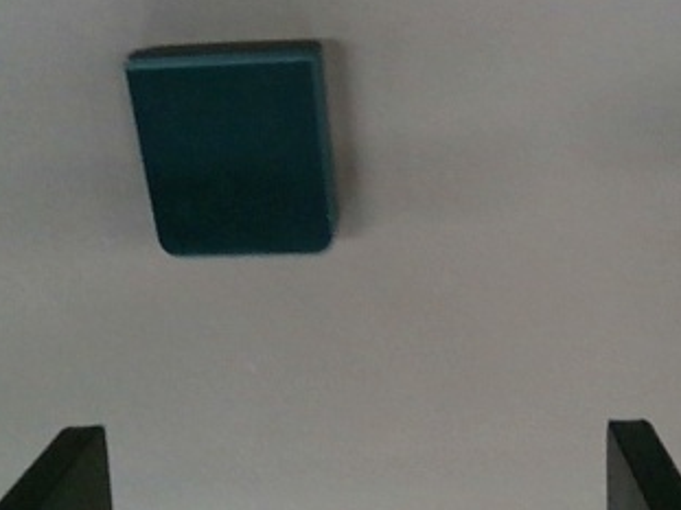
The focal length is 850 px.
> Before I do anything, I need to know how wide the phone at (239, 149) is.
Probably around 7.2 cm.
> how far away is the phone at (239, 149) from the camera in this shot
It's 31.5 cm away.
